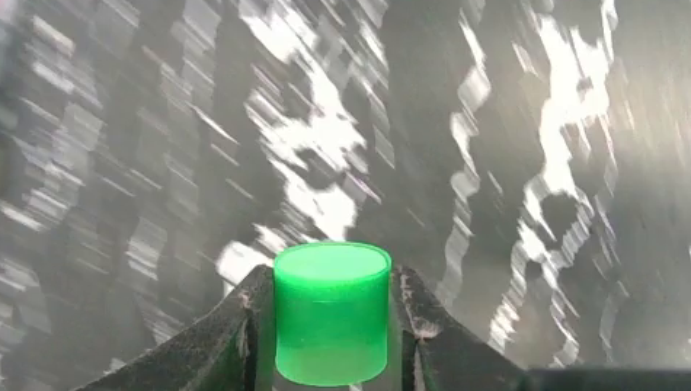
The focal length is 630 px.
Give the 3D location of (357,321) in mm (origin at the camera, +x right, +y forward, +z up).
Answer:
(3, 135, -27)

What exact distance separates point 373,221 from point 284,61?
68 millimetres

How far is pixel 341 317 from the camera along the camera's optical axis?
0.439ft

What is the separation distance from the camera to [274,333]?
0.13 meters

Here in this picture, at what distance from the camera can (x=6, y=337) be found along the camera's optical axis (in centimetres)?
30.8

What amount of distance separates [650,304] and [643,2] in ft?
0.33

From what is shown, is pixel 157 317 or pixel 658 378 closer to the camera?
pixel 658 378

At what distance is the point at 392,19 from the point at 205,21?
0.243 feet

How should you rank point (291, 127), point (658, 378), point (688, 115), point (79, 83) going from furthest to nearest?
point (79, 83) > point (291, 127) > point (688, 115) > point (658, 378)

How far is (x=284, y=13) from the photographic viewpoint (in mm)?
234

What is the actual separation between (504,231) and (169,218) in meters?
0.14

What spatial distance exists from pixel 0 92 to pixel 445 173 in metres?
0.20

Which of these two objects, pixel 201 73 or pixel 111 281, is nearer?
pixel 201 73

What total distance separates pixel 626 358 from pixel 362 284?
130mm

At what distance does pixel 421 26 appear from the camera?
219mm

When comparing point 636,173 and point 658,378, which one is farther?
point 636,173

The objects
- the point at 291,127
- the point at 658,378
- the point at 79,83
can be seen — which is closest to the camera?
the point at 658,378

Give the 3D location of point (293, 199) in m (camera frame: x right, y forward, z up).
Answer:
(-0.020, 0.246, -0.002)

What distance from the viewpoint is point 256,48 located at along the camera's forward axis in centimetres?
24.0

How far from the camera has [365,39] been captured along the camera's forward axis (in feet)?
0.74

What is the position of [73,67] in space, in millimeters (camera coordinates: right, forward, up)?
(-114, 269, 54)

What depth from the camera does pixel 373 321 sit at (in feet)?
0.45

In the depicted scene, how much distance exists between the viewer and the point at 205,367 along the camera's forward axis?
84 mm
